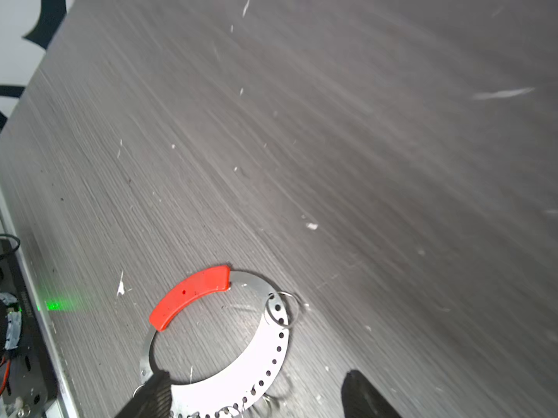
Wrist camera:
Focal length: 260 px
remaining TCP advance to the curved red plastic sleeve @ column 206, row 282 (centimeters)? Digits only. 9.8
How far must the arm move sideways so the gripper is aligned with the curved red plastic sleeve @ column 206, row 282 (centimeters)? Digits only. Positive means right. -3.6
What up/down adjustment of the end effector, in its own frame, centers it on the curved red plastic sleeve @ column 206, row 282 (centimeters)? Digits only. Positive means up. -3.1
